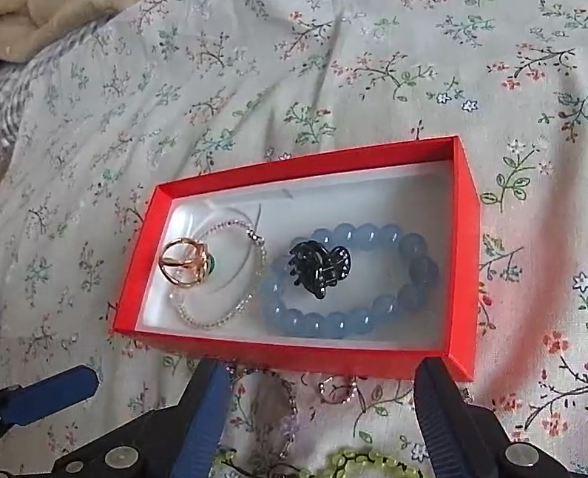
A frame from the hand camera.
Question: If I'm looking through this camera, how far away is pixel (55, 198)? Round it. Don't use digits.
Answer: forty-four centimetres

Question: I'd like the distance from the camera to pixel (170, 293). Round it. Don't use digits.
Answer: twenty-five centimetres

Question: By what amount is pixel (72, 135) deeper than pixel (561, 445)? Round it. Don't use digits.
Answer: thirty-six centimetres

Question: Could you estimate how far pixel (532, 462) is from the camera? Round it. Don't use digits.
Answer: seven centimetres

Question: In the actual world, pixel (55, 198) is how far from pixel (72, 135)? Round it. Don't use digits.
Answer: twelve centimetres

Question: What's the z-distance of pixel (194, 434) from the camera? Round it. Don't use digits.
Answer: eight centimetres

